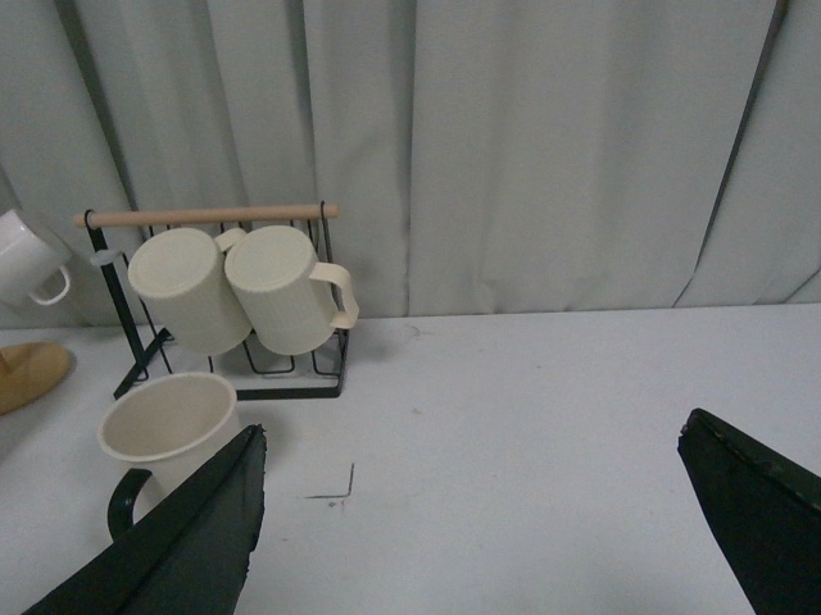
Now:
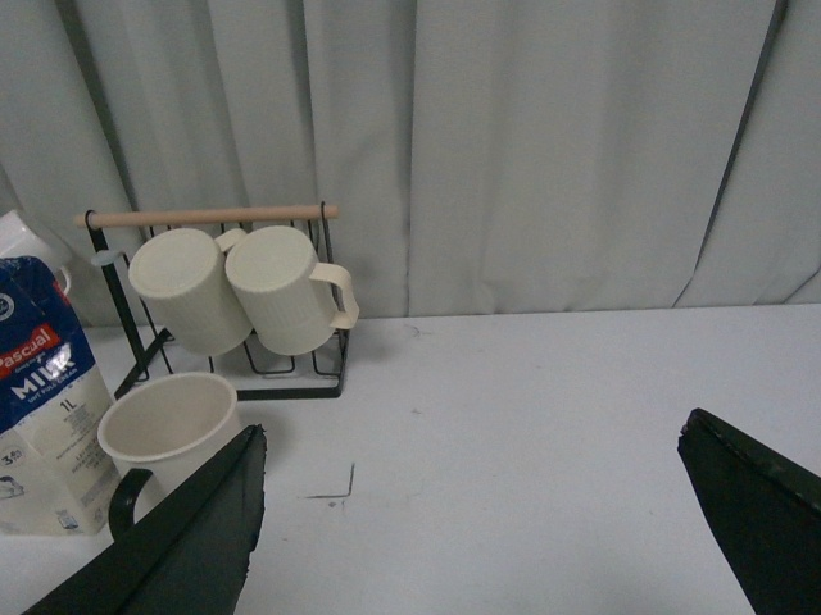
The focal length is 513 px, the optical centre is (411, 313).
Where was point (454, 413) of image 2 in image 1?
[454, 413]
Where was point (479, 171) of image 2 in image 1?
[479, 170]
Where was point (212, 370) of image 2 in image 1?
[211, 370]
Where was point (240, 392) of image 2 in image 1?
[240, 392]
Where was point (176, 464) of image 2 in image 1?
[175, 464]
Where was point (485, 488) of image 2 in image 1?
[485, 488]
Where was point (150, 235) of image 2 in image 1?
[150, 234]
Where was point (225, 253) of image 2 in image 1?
[224, 252]
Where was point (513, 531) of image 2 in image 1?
[513, 531]
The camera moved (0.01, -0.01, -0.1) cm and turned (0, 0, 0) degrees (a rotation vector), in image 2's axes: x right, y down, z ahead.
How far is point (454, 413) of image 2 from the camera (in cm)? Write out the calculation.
Same point in image 1: (454, 413)
Lens distortion: small
Without the rotation = (454, 413) rotated by (0, 0, 0) degrees = (454, 413)
Shift in x = 454 - 454 = 0 px, too small to triangulate
Depth ≈ 49.1 cm
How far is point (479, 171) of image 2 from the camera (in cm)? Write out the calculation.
Same point in image 1: (479, 170)
Lens distortion: small
Without the rotation = (479, 170) rotated by (0, 0, 0) degrees = (479, 170)
Shift in y = 170 - 171 = -1 px, too small to triangulate
Depth ≈ 51.7 cm
